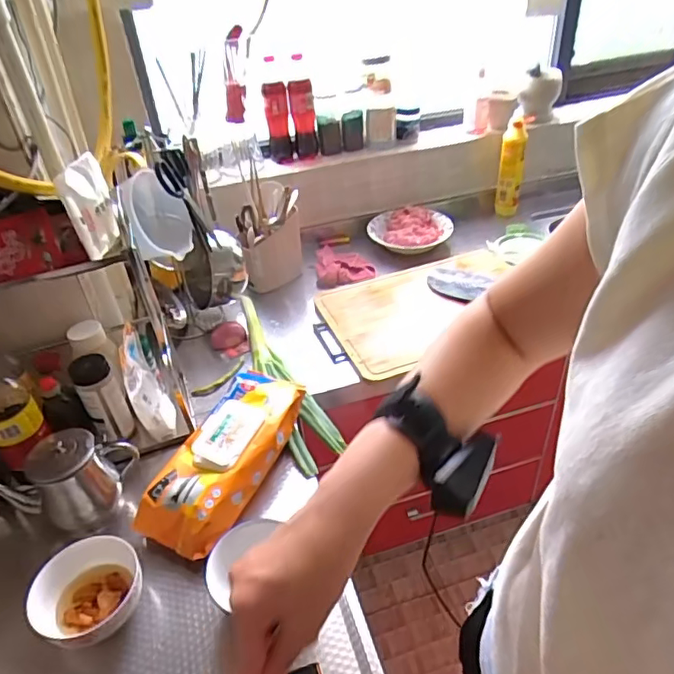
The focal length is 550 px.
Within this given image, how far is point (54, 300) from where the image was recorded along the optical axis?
0.865 metres

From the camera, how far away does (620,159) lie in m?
0.308

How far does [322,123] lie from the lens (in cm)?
145.1

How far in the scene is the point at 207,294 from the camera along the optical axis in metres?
1.123

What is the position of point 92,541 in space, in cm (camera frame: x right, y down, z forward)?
(-31.3, 26.2, 70.7)

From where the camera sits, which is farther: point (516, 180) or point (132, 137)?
point (516, 180)

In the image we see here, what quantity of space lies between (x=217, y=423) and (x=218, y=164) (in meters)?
0.791

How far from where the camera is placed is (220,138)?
1.415 meters

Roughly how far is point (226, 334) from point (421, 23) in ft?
2.466

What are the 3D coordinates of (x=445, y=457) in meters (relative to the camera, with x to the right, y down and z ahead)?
(0.082, 0.091, 0.417)

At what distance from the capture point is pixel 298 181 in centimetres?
132.9

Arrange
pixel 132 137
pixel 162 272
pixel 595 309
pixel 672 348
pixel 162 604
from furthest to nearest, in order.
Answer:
1. pixel 162 272
2. pixel 132 137
3. pixel 162 604
4. pixel 595 309
5. pixel 672 348

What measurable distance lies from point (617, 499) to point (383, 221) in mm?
1273

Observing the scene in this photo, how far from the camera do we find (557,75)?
150.7cm

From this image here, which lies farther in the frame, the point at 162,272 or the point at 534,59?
the point at 534,59

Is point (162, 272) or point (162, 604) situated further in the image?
point (162, 272)

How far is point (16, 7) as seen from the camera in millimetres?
743

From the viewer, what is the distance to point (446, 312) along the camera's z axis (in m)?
1.123

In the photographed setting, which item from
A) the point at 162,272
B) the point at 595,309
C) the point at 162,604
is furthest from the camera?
the point at 162,272

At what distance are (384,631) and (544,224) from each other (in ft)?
3.626

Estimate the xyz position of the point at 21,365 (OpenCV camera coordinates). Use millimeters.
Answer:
(-494, 45, 865)

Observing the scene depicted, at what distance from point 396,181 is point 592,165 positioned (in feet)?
3.783

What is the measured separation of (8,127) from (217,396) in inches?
20.42
